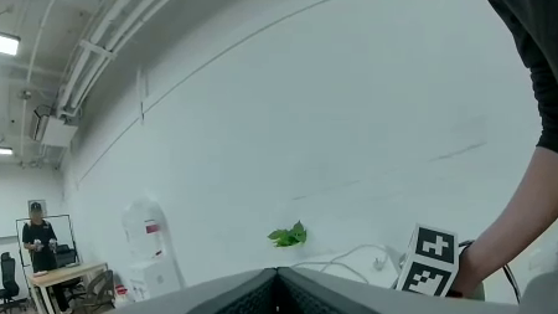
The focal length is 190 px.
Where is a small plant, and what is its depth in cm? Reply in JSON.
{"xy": [284, 238], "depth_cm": 90.3}
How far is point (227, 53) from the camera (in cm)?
117.1
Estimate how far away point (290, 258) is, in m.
0.978
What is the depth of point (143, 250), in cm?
122.9
